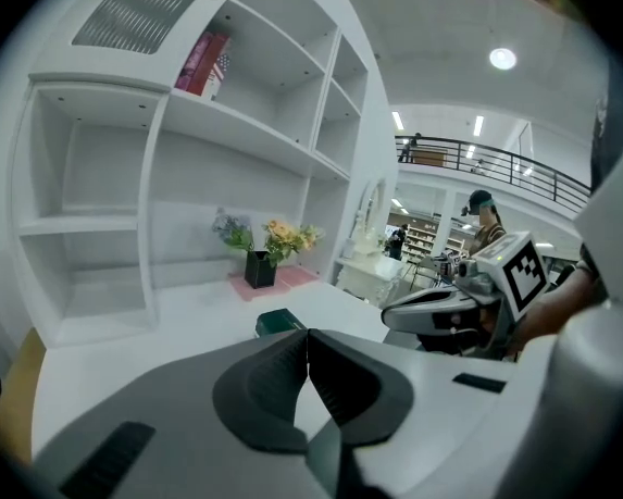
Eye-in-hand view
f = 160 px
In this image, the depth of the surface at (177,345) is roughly 0.266m.
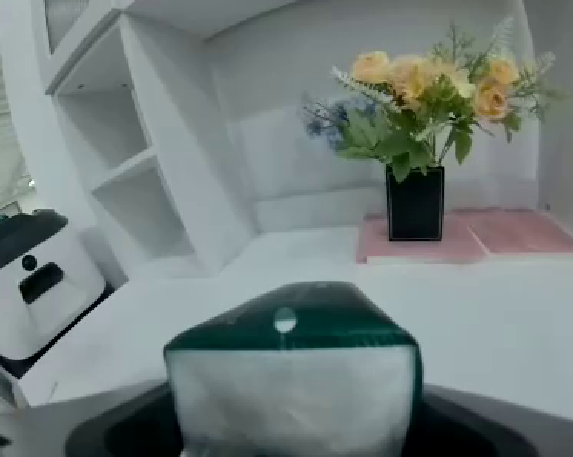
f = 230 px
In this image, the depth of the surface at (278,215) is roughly 0.596m.
